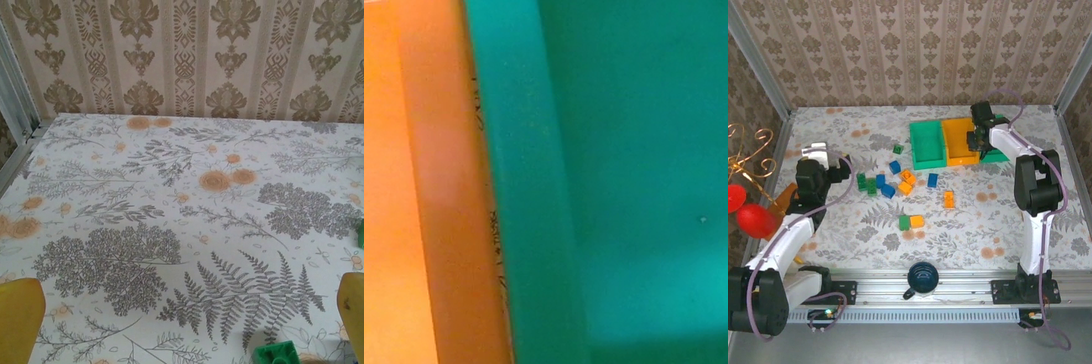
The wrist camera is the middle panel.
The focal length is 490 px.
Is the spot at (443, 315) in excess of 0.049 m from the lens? yes
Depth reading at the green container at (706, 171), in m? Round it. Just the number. 0.14
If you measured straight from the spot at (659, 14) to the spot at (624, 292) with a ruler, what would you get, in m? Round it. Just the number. 0.08
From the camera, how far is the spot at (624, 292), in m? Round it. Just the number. 0.14
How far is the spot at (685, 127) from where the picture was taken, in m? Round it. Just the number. 0.14
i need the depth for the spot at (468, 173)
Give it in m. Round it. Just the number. 0.06
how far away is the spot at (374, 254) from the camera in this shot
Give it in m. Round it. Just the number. 0.14
